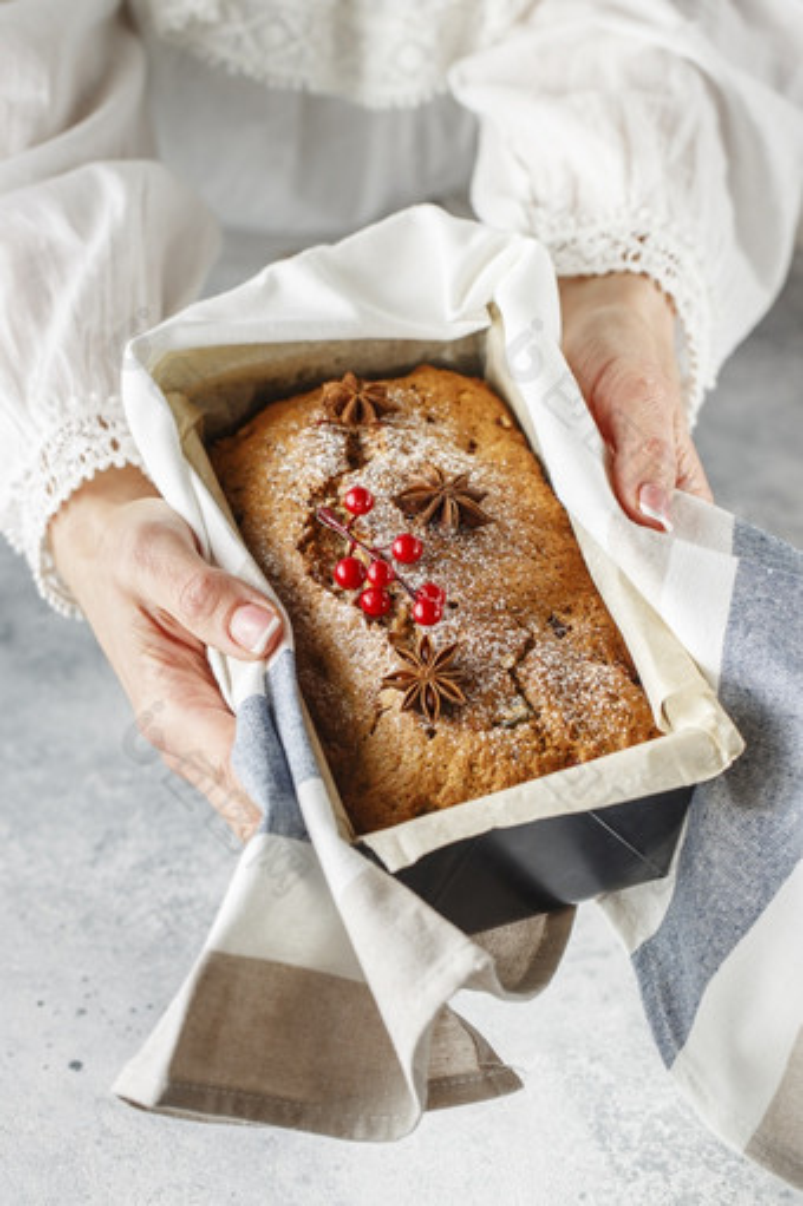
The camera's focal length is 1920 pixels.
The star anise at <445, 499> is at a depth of 751 mm.
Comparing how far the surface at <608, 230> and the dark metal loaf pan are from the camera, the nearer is the dark metal loaf pan.
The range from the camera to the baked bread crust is 750 mm.
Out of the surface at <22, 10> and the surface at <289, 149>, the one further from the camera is the surface at <289, 149>.
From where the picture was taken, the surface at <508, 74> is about 950 mm away.
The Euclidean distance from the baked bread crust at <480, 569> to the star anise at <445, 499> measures 31 mm.
